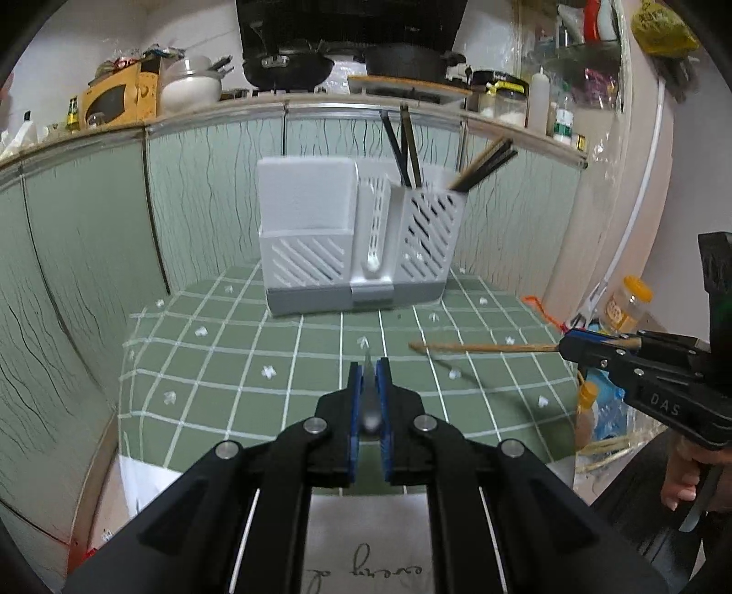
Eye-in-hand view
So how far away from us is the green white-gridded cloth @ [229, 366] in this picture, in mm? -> 261 millimeters
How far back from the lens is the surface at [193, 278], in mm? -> 787 millimeters
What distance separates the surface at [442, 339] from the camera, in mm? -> 328 millimeters
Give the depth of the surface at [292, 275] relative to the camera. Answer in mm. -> 311 millimeters
